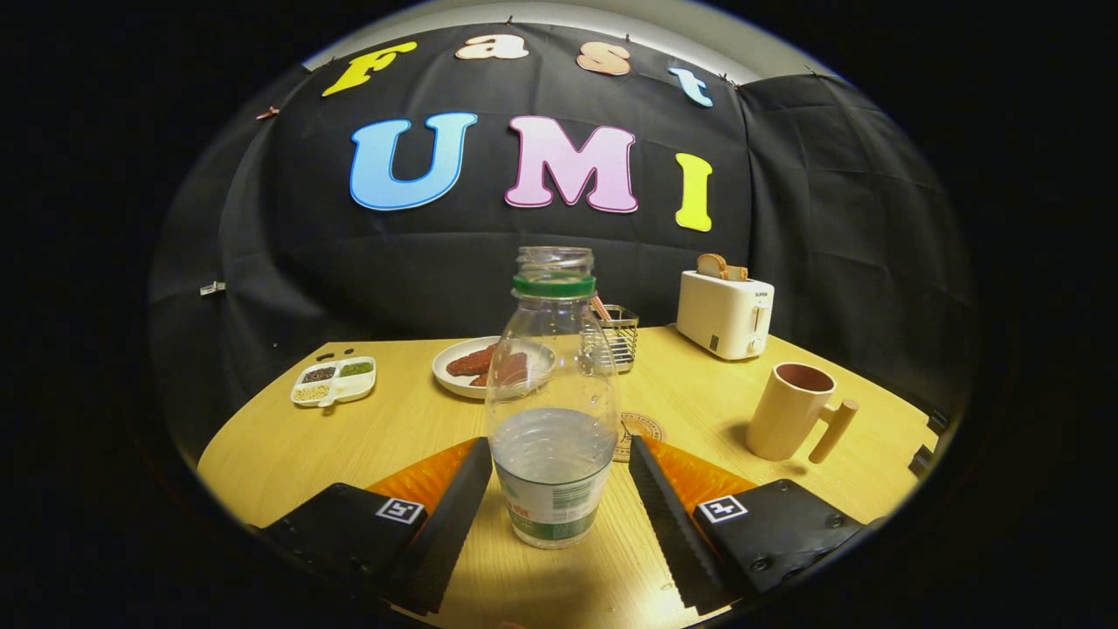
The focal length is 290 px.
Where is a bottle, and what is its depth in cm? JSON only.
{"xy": [553, 372], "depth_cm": 9.8}
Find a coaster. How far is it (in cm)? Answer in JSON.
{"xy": [638, 426], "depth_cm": 28.1}
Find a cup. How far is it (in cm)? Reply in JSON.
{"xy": [793, 407], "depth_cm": 18.6}
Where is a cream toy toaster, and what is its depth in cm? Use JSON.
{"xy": [723, 315], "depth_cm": 45.8}
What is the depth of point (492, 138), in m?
0.508
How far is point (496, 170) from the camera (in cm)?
53.5
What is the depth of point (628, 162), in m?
0.638
